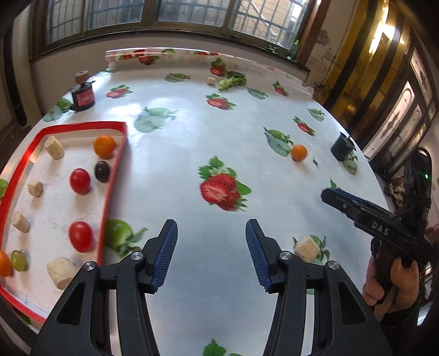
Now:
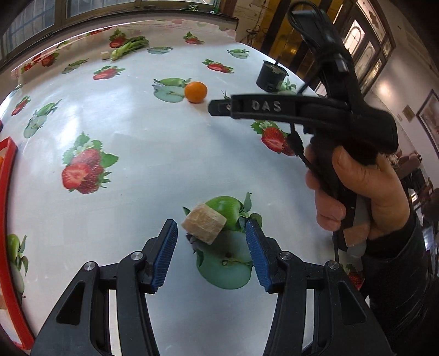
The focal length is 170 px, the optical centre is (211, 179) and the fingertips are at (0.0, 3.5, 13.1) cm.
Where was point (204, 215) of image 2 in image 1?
[312, 244]
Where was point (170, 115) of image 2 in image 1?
[282, 166]
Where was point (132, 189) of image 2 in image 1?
[263, 217]
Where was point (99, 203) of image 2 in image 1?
[239, 222]
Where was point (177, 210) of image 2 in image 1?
[290, 238]
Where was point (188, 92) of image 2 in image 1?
[294, 152]
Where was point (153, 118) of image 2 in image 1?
[271, 165]
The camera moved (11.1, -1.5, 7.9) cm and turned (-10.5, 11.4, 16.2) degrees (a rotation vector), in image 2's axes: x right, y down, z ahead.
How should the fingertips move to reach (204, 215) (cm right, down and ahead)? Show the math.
In image 1: (312, 244)
Lens distortion: too large to triangulate
Depth ≈ 13.2 cm
Right of the camera = (x - centre x) * depth / focal length = (204 - 211) * 13.2 / 170 = -0.5 cm
Down from the camera = (y - centre y) * depth / focal length = (215 - 179) * 13.2 / 170 = 2.8 cm
From the fingertips = (right, down, depth) - fingertips = (-0.5, 2.8, 13.2) - (0.0, 3.5, 13.1) = (-0.5, -0.7, 0.1) cm
If I closed now, would that point be between the fingertips? yes
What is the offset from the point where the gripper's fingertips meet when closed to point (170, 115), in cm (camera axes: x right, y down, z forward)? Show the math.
In image 1: (282, 166)
Lens distortion: too large to triangulate
Depth ≈ 22.2 cm
Right of the camera ≈ -5.7 cm
Down from the camera ≈ -9.1 cm
From the fingertips = (right, down, depth) - fingertips = (-5.7, -9.1, 22.2) - (0.0, 3.5, 13.1) = (-5.7, -12.6, 9.1) cm
If I closed now, would that point be between the fingertips? no
